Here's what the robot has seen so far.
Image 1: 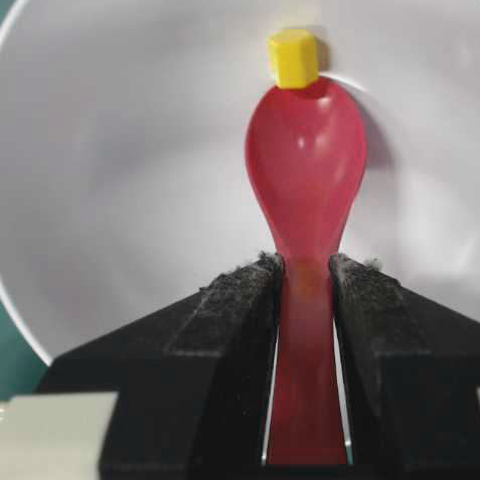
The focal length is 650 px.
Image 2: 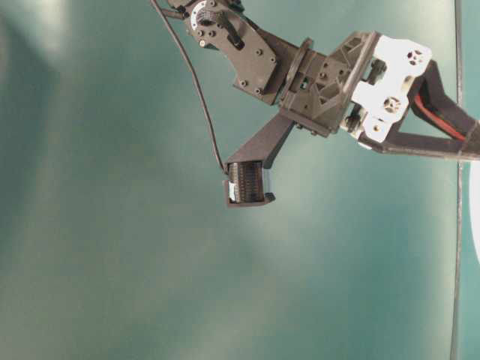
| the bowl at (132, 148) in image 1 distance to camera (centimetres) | 22 |
